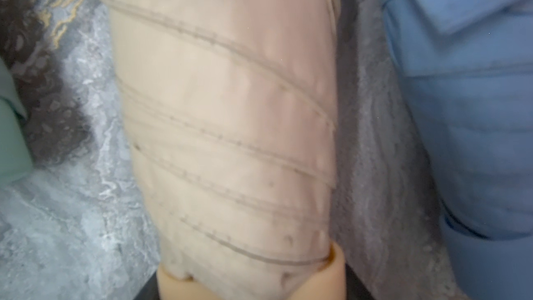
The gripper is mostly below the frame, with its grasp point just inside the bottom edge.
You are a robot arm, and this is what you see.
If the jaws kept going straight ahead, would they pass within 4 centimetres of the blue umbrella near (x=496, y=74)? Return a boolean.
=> False
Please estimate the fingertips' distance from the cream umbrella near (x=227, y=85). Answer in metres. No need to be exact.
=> About 0.07 metres from the cream umbrella near (x=227, y=85).
